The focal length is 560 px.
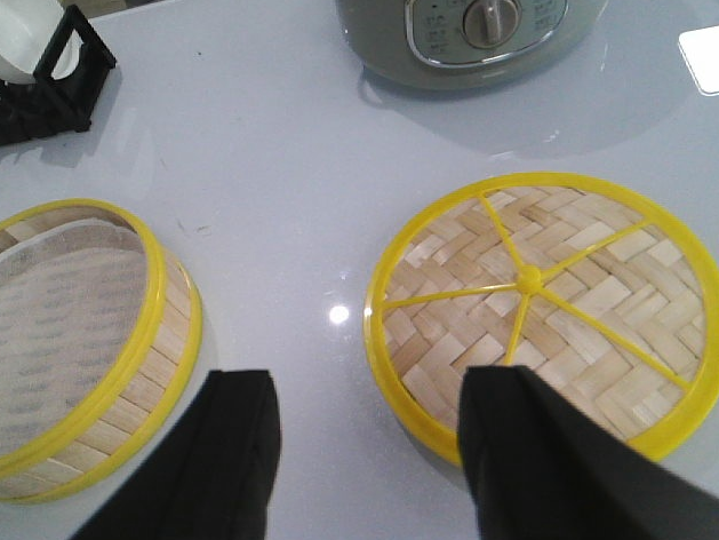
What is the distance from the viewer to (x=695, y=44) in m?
0.473

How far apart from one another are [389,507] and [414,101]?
0.347 meters

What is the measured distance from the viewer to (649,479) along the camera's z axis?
0.072m

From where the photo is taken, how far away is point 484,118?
485 mm

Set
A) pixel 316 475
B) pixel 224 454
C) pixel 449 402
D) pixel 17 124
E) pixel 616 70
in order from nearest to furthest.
pixel 224 454 < pixel 449 402 < pixel 316 475 < pixel 616 70 < pixel 17 124

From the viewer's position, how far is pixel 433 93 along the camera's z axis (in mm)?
517

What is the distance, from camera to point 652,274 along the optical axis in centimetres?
34.1

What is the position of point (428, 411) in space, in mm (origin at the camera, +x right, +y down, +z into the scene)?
(41, 84, 338)

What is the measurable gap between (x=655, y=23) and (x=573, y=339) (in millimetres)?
337

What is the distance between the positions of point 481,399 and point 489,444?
1.2cm

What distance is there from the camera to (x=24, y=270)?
471 mm

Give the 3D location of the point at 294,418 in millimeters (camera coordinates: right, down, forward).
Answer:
(-44, 99, 380)

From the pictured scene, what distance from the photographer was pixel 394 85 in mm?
536

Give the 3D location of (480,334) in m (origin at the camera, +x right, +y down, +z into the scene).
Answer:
(0.073, 0.039, 0.341)

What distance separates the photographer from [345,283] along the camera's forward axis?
0.429 metres

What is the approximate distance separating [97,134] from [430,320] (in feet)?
1.469

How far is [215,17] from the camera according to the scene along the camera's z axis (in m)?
0.678

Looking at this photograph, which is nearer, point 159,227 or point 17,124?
point 159,227

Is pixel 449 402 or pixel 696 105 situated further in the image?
pixel 696 105

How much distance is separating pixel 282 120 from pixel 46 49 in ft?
0.837

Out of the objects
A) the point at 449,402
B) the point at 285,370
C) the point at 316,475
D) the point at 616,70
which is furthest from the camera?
the point at 616,70

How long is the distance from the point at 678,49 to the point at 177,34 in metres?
0.536
